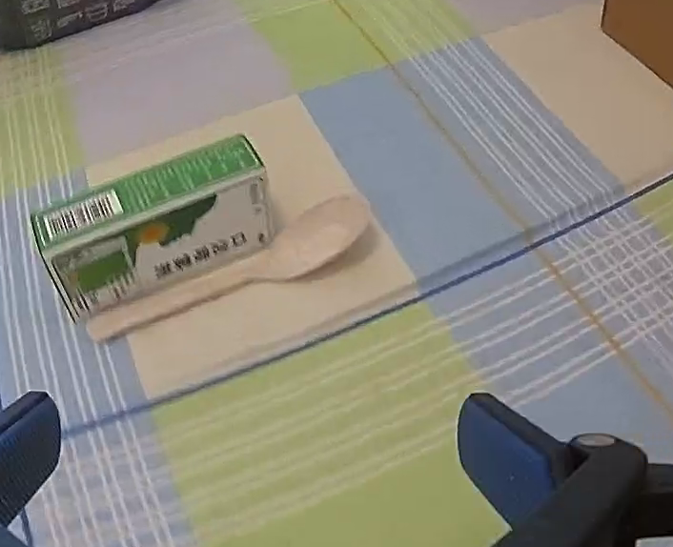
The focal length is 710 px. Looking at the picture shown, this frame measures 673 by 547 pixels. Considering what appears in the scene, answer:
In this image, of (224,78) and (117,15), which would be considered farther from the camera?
(117,15)

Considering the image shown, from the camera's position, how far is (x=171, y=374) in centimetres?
33.2

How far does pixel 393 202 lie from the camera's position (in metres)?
0.40

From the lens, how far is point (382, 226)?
38.6cm

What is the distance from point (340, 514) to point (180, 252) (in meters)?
0.15

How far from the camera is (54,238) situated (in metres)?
0.31

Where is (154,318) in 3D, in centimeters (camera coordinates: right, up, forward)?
(-9.1, -2.3, 34.9)

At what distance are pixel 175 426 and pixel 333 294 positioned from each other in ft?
0.34

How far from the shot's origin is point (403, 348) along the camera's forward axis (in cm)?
34.0

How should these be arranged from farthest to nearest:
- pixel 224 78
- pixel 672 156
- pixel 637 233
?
pixel 224 78
pixel 672 156
pixel 637 233

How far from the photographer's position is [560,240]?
0.38m

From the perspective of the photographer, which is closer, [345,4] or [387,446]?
[387,446]

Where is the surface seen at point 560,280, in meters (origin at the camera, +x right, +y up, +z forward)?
(0.118, -0.005, 0.362)

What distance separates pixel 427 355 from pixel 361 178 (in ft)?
0.40

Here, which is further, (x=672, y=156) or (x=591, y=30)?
(x=591, y=30)

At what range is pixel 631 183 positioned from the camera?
401 mm

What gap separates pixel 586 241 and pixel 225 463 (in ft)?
0.73

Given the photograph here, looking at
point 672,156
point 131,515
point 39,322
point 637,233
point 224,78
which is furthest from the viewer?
point 224,78

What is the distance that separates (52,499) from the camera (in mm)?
291

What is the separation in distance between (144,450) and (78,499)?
3.8 cm

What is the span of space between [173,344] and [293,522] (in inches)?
4.27

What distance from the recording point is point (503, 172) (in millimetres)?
408

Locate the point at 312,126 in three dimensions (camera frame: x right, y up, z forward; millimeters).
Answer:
(-15, 91, 436)
